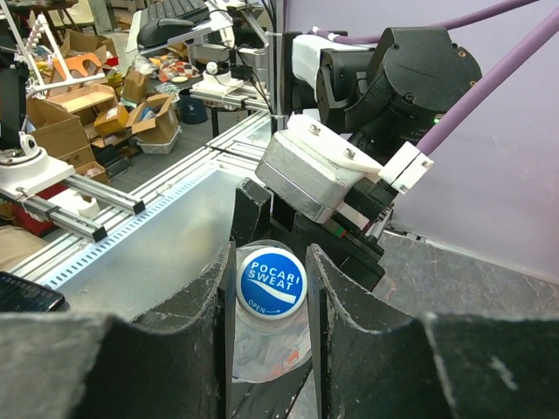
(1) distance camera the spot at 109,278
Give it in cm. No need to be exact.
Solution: It's about 64cm away.
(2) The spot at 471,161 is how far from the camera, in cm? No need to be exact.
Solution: Maybe 65cm.
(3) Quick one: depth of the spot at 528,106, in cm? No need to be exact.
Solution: 56cm, roughly.
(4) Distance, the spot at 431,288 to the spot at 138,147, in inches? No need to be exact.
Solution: About 100in.
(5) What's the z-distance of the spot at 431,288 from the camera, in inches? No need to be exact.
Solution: Somewhere near 24in.
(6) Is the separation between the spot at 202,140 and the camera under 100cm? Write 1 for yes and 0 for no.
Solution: 0
